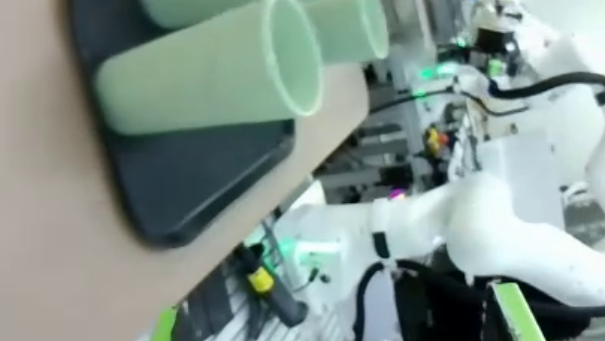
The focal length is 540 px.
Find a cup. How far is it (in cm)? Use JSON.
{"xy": [245, 66], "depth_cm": 34.6}
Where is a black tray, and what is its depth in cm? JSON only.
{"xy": [175, 178], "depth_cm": 47.9}
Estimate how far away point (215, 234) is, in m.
0.522
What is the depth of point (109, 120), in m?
0.408
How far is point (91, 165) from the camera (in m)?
0.391
